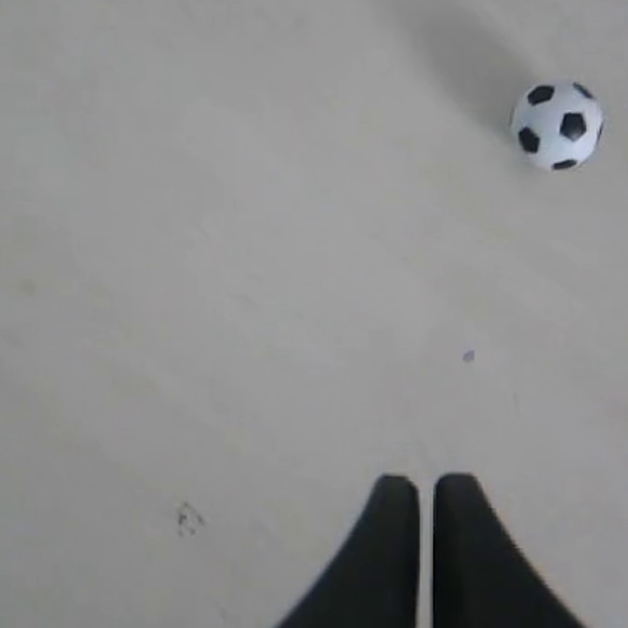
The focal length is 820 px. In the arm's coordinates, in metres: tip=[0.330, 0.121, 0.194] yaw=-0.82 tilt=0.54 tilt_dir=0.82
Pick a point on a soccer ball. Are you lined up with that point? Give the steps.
Soccer ball: at (558, 119)
Spot straight below the gripper: (444, 488)
Offset right in the image ~ 0.041 m
Offset up in the image ~ 0.137 m
Image right, in the arm's axes = (cos(yaw), sin(yaw)) = (cos(-0.82), sin(-0.82)) = (0.682, -0.731)
Image up, in the arm's axes = (-sin(yaw), cos(yaw)) = (0.731, 0.682)
Move = offset right * image right + offset up * image up = 0.041 * (0.682, -0.731) + 0.137 * (0.731, 0.682) = (0.128, 0.063) m
Goal = tip + move = (0.330, 0.121) + (0.128, 0.063) = (0.458, 0.184) m
Length of the move = sqrt(0.128**2 + 0.063**2) = 0.143 m
Lined up (within 0.02 m)? 0.143 >= 0.02, so no
